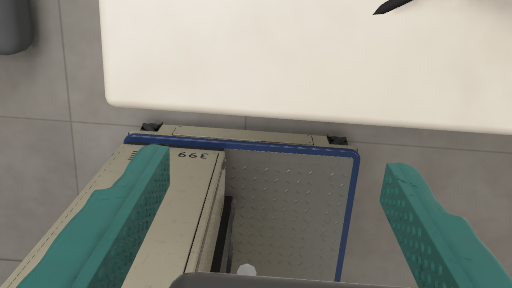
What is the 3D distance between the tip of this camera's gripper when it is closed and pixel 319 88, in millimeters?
283

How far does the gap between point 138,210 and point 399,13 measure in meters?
0.355

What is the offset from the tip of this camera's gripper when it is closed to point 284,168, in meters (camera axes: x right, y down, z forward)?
(0.064, 0.050, 0.942)

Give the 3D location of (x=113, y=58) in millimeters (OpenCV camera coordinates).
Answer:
(-141, -84, 434)

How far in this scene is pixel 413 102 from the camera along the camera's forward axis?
439mm

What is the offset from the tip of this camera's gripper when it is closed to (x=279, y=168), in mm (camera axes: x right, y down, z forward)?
(52, 50, 942)

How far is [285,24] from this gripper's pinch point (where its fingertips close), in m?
0.278

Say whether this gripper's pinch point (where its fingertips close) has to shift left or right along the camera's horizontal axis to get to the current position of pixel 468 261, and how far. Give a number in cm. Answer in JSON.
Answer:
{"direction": "right", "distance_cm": 4.4}

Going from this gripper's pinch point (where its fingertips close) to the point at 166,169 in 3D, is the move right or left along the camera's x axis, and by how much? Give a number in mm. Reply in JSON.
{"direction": "left", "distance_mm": 40}

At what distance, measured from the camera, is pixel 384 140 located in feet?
4.078

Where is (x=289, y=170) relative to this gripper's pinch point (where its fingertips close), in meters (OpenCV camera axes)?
(0.077, 0.056, 0.943)

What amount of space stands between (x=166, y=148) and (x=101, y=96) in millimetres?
1141

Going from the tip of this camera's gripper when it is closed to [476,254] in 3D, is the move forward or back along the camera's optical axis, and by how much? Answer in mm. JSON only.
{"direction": "back", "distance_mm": 57}

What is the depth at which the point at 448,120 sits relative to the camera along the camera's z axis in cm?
44.5

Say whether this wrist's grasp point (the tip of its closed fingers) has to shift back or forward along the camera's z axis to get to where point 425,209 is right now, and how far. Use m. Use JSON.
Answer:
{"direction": "back", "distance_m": 0.036}

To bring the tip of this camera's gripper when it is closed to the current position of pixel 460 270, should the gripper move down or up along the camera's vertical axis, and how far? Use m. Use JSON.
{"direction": "down", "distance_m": 0.019}

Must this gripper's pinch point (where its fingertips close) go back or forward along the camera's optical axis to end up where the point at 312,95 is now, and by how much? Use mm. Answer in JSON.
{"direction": "forward", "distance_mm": 272}

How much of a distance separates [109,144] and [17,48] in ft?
1.137

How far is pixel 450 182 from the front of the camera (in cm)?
128.4

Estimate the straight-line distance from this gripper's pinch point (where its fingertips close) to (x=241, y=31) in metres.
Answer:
0.279
